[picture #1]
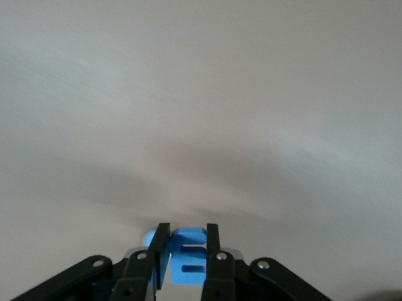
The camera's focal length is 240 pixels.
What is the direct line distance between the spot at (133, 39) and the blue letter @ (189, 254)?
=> 17.6 centimetres.
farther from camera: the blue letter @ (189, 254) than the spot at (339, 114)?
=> No.
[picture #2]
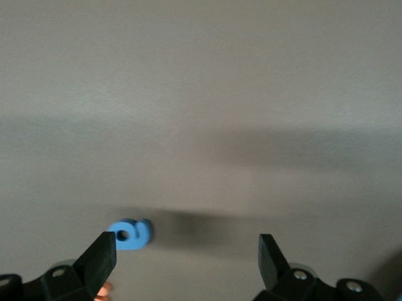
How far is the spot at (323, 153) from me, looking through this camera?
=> 19.0 centimetres.
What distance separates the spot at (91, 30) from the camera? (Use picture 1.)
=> 20.2 centimetres.
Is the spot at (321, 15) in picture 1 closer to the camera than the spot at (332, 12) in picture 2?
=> No.
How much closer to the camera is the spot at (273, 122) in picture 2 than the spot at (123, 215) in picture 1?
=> 3.4 centimetres.
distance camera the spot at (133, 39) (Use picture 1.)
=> 20.5 centimetres.
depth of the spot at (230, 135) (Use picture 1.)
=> 22.2 centimetres.
